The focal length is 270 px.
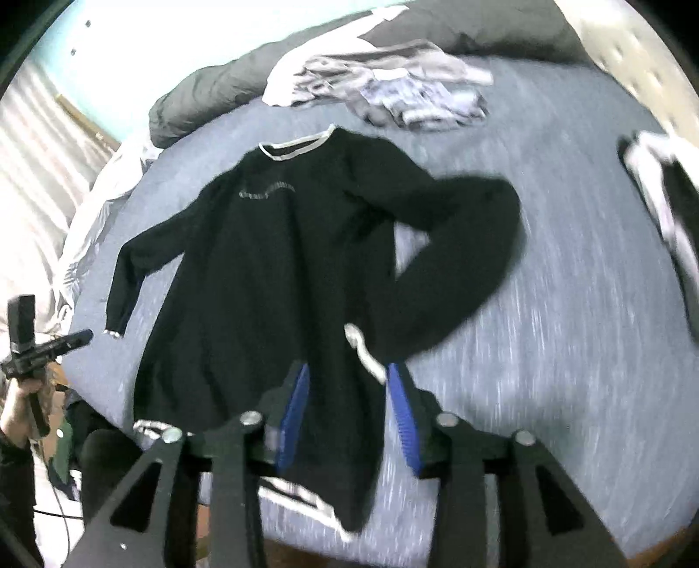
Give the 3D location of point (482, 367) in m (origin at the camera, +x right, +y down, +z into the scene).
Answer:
(0.130, 0.067, 0.234)

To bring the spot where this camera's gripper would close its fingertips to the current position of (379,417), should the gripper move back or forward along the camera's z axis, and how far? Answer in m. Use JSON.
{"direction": "forward", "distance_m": 0.113}

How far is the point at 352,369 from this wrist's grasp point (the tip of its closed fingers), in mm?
143

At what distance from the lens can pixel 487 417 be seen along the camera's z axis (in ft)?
0.681

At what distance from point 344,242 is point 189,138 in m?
1.044

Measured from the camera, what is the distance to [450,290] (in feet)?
0.840

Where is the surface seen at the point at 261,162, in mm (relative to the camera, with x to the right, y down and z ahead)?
(-183, -288, 495)

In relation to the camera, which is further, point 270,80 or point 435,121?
point 270,80

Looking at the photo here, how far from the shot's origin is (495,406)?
210mm

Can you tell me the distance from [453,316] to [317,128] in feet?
1.712

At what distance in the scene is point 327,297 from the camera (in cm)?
31.4

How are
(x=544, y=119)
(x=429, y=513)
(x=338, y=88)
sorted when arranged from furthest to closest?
(x=338, y=88) > (x=544, y=119) > (x=429, y=513)

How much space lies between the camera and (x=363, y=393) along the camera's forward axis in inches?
10.00

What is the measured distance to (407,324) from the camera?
26.1 centimetres

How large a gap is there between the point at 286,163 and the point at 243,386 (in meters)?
0.411

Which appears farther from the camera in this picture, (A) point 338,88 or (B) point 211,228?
(A) point 338,88

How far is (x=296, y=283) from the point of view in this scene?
339 mm

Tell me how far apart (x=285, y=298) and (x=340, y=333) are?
0.093 meters

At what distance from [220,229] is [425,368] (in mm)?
410

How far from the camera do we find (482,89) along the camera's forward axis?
439mm

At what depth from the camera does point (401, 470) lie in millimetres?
213

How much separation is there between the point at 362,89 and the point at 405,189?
43.1 cm

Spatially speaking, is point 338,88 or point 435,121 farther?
point 338,88

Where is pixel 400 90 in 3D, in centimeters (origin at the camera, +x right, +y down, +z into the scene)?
(11.9, -47.3, 46.8)

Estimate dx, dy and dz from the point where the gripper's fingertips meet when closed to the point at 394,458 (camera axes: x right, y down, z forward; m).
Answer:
(0.042, 0.115, 0.091)

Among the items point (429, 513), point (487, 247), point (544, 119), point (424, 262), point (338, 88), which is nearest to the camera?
point (429, 513)

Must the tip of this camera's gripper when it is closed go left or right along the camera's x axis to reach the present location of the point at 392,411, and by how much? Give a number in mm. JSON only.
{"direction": "right", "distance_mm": 41}
